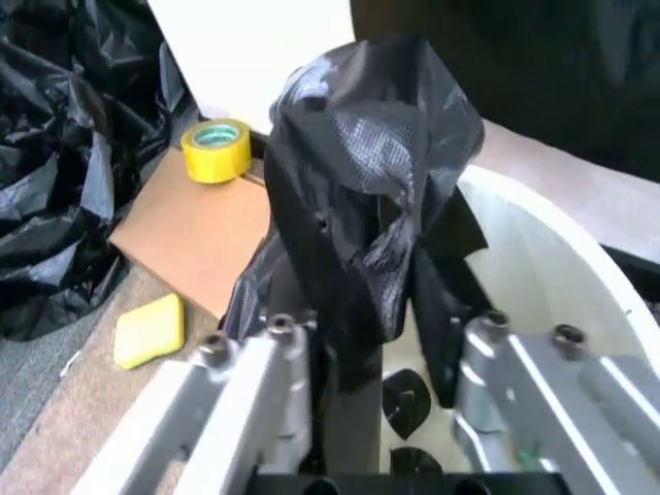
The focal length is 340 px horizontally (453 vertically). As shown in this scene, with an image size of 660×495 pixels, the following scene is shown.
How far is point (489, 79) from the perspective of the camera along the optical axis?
0.277 m

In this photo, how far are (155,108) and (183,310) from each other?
0.405 metres

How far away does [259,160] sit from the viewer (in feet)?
2.170

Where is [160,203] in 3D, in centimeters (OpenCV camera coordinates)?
(-31.8, -6.8, 63.5)

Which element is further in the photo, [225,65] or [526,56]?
[225,65]

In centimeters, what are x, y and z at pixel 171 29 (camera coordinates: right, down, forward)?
(-28.0, -30.0, 59.7)

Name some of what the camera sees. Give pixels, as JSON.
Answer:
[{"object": "bag", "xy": [366, 226]}]

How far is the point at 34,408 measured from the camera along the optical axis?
0.571 meters

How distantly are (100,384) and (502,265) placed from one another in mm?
627

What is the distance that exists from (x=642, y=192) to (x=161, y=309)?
0.658m

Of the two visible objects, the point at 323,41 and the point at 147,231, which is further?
the point at 147,231

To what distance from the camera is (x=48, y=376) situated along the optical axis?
59.1 centimetres

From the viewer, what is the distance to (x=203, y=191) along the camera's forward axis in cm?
62.4

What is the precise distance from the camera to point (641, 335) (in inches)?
6.58

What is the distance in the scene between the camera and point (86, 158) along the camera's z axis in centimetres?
59.9

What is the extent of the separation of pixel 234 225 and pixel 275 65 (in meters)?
0.206

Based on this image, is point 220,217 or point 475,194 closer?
point 475,194

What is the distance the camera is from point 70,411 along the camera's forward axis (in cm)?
55.3
